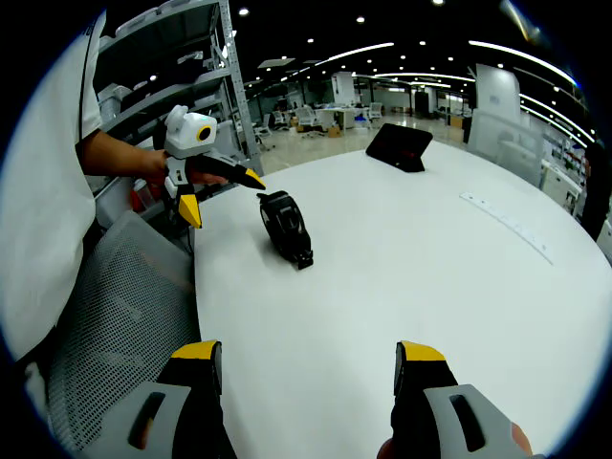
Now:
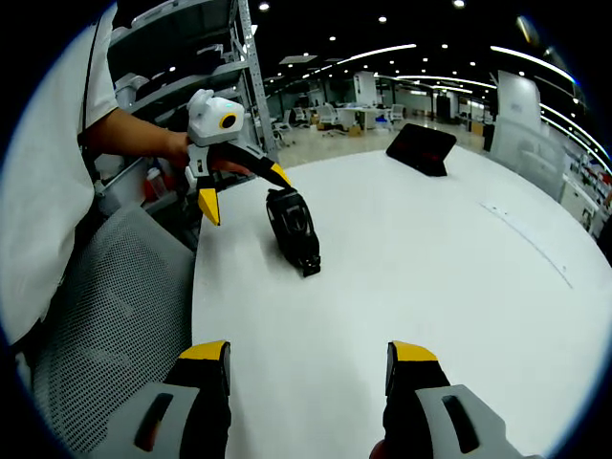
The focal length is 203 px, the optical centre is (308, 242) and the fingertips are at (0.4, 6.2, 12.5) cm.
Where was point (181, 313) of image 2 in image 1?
[186, 314]
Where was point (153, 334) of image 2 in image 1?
[163, 335]
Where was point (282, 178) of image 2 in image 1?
[260, 183]
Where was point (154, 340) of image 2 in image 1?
[164, 341]
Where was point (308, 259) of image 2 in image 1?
[302, 254]
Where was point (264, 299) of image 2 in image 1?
[261, 296]
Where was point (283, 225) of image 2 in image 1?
[278, 224]
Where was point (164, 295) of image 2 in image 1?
[169, 297]
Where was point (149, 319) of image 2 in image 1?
[158, 321]
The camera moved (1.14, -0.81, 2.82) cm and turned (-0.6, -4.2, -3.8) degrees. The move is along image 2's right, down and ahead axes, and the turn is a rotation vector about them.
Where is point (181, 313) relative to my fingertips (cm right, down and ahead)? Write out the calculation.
In image 1: (186, 314)
Lens distortion: too large to triangulate
Estimated depth ≈ 24.0 cm
Right of the camera ≈ -18.5 cm
Down from the camera ≈ 10.3 cm
From the fingertips = (right, down, depth) − fingertips = (-18.5, 10.3, 24.0) − (0.4, 6.2, 12.5) = (-18.9, 4.1, 11.5) cm
Between the fingers? no
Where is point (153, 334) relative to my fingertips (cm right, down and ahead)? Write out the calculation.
In image 1: (163, 335)
Lens distortion: too large to triangulate
Estimated depth ≈ 17.4 cm
Right of the camera ≈ -18.8 cm
Down from the camera ≈ 11.1 cm
From the fingertips = (right, down, depth) − fingertips = (-18.8, 11.1, 17.4) − (0.4, 6.2, 12.5) = (-19.2, 4.9, 4.9) cm
Between the fingers? no
